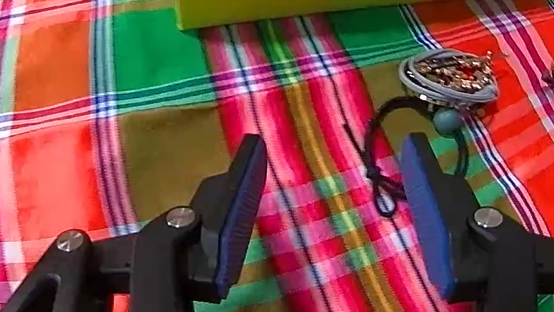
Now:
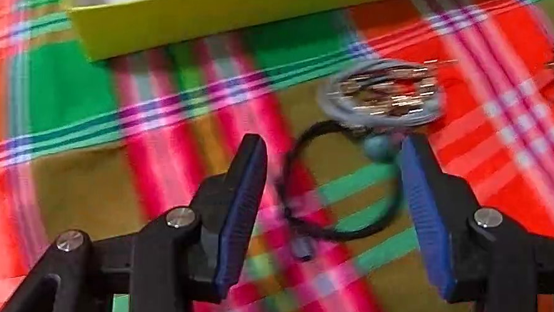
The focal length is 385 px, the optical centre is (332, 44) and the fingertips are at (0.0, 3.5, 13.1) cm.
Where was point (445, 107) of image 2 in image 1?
[499, 94]
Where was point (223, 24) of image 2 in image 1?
[310, 7]
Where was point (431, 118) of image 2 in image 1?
[492, 98]
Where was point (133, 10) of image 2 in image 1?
out of view
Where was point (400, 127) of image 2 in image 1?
[467, 104]
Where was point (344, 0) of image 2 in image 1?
out of view
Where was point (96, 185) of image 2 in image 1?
[186, 143]
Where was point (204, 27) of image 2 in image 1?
[293, 8]
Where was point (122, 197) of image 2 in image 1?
[212, 156]
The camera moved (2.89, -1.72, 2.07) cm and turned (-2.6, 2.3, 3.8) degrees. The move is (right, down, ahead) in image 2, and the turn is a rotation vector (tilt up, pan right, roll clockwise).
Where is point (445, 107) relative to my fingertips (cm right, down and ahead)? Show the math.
Same point in image 1: (499, 94)
Lens distortion: noticeable, but triangulation still works here
Without the rotation = (499, 94) rotated by (2.6, -2.3, -3.8) degrees = (483, 65)
Disparity in y = 65 - 107 = -42 px
Pixels from centre = 65 - 44 = 21 px
Depth = (focal length * move down - pixels from centre * move ahead) / disparity = (385 * (-1.72) - 21 * 2.07) / (-42) = (-662.2 - 43.47) / (-42) = -705.67 / (-42) = 16.8 cm
Right of the camera ~ 5.2 cm
Down from the camera ~ 2.9 cm
From the fingertips = (right, down, depth) - fingertips = (5.2, 2.9, 16.8) - (0.0, 3.5, 13.1) = (5.2, -0.6, 3.7) cm
Would the fingertips close on that exact spot? no
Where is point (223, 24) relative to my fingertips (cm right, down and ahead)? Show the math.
Same point in image 1: (310, 7)
Lens distortion: small
Without the rotation = (310, 7) rotated by (2.6, -2.3, -3.8) degrees = (291, -9)
Disparity in x = 291 - 223 = 68 px
Pixels from centre = 291 - 332 = -41 px
Depth = (focal length * move right - pixels from centre * move ahead) / disparity = (385 * 2.89 - (-41) * 2.07) / 68 = (1112.65 - (-84.87)) / 68 = 1197.52 / 68 = 17.6 cm
Right of the camera = (x - centre x) * depth / focal length = (223 - 332) * 17.6 / 385 = -5.0 cm
Down from the camera = (y - centre y) * depth / focal length = (24 - 44) * 17.6 / 385 = -0.9 cm
From the fingertips = (right, down, depth) - fingertips = (-5.0, -0.9, 17.6) - (0.0, 3.5, 13.1) = (-5.0, -4.4, 4.5) cm
Would the fingertips close on that exact spot? no
